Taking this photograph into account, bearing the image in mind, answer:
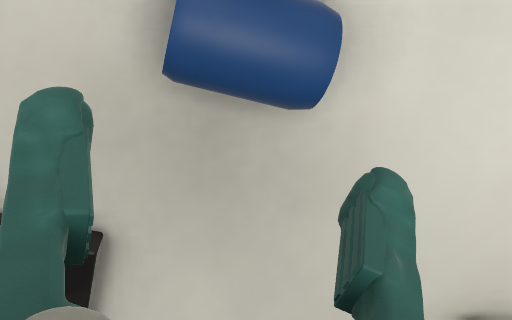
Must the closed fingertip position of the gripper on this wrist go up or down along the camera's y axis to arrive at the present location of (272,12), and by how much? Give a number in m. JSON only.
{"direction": "up", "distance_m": 0.051}

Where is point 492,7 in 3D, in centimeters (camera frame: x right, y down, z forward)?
(10.1, -6.5, 18.5)

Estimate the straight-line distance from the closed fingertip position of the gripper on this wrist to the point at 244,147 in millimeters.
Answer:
104

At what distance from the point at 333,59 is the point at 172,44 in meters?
0.057

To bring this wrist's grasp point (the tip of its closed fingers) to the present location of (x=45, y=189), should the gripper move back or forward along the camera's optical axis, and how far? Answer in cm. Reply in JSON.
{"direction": "back", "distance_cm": 4.0}

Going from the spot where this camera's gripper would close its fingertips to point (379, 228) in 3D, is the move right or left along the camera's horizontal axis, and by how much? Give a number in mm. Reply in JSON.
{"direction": "right", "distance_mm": 38}

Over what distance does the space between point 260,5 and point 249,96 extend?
3.4cm

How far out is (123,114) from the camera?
0.212 meters

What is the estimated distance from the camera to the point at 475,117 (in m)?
0.219

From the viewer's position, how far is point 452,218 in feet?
0.863

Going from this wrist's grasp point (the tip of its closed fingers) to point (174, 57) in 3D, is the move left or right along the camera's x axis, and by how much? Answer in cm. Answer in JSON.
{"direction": "left", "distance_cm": 2.0}

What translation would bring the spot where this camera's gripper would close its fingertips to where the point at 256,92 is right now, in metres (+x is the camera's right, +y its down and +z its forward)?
(0.008, -0.025, 0.039)

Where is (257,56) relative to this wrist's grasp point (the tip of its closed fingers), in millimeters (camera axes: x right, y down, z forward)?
(8, -36, 27)

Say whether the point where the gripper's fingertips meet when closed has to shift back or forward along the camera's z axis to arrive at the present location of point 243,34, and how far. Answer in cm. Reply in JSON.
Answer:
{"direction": "forward", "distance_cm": 2.4}

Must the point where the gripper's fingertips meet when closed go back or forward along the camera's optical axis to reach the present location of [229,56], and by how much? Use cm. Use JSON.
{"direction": "forward", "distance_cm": 2.6}

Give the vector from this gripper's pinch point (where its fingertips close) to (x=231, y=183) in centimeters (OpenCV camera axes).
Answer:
(-0.6, 1.3, 11.8)

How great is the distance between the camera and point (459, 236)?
0.273 m

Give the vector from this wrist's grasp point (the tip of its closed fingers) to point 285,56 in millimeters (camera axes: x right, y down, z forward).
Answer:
(18, -36, 29)

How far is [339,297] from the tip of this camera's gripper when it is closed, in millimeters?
47
